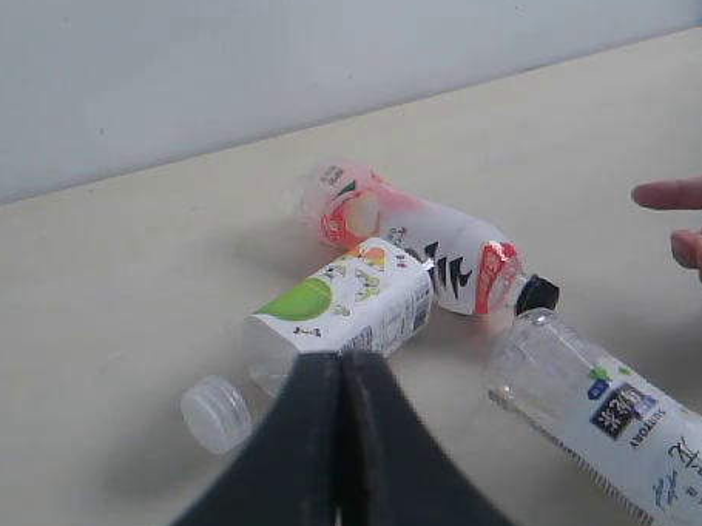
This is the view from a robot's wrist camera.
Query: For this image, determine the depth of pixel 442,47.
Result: 77.2cm
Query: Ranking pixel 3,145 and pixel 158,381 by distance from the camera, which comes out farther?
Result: Pixel 3,145
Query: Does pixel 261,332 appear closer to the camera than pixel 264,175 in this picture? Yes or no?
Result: Yes
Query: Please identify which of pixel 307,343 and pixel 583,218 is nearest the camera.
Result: Pixel 307,343
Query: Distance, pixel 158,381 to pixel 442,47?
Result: 46.7cm
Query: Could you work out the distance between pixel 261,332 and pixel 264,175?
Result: 25.7cm
